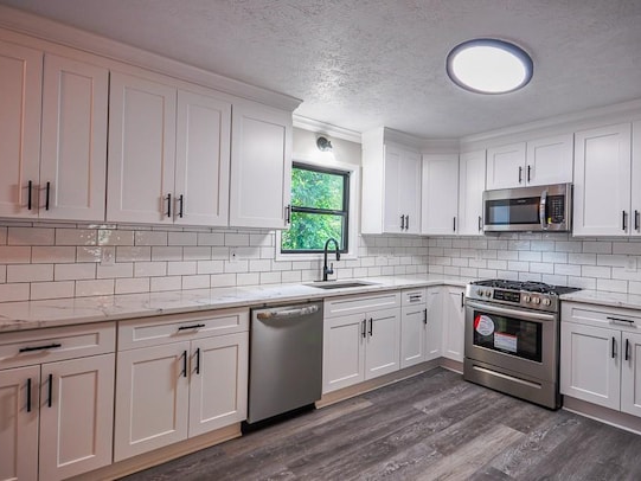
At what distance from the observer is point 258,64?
2.43m

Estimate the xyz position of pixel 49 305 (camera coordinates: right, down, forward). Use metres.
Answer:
(-1.57, 0.37, 2.17)

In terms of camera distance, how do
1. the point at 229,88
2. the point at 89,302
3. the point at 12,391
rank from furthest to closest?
the point at 229,88 > the point at 89,302 > the point at 12,391

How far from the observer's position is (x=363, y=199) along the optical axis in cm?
401

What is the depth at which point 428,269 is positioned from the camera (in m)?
4.77

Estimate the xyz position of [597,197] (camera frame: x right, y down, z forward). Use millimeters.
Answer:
(2322, -362, 3121)

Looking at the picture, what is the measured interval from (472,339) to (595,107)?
7.36ft

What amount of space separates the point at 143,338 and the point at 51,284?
732mm

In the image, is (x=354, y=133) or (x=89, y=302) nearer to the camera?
(x=89, y=302)

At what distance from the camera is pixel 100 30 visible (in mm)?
2065

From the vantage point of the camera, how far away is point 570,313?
2.99 m

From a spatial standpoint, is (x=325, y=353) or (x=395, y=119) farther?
(x=395, y=119)

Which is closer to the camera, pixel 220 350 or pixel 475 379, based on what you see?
pixel 220 350

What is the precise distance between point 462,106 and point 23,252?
3.29 m

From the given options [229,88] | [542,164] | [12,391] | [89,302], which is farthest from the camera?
[542,164]

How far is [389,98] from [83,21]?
2.06 m

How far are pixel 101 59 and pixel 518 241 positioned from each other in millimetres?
3928

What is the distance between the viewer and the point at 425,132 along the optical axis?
12.7ft

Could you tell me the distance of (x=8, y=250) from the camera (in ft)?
7.17

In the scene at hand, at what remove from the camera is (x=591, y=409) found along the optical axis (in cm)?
294

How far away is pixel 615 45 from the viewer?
2080 millimetres

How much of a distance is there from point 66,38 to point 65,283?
1427mm

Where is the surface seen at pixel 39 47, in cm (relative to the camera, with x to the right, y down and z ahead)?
(-151, -104, 202)
